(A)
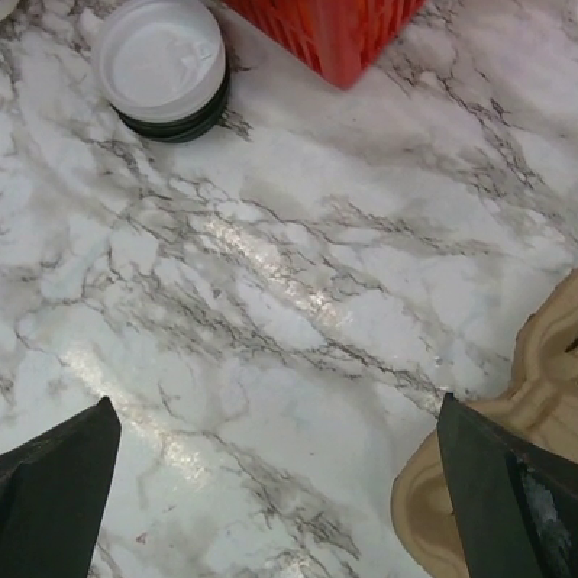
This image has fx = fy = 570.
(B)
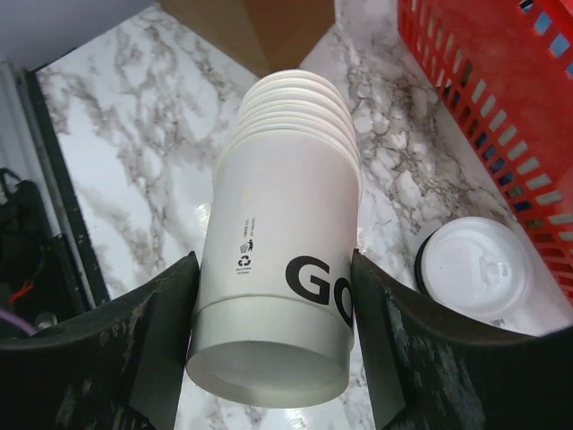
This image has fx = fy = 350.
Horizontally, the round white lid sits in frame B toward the right.
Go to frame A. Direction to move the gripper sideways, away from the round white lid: right.
